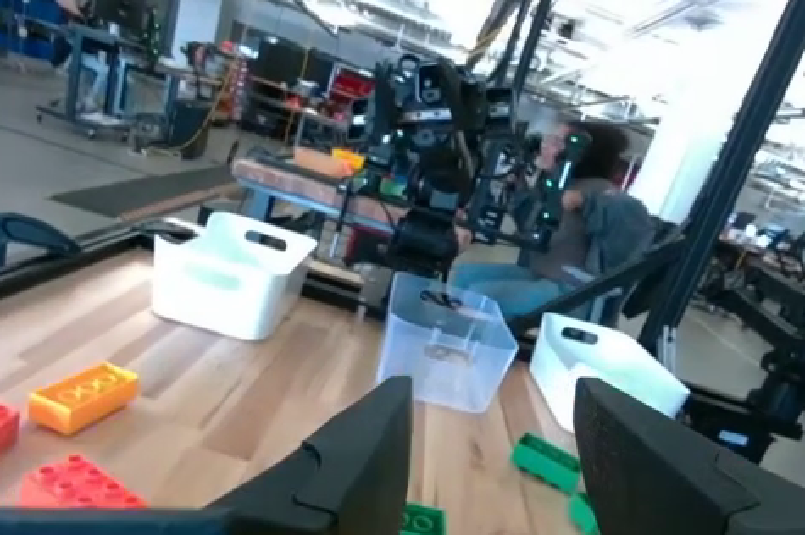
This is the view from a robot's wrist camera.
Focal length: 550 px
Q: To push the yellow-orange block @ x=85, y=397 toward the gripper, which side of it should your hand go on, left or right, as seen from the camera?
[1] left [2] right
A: 1
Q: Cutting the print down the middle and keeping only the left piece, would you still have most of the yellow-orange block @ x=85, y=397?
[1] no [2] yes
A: 2
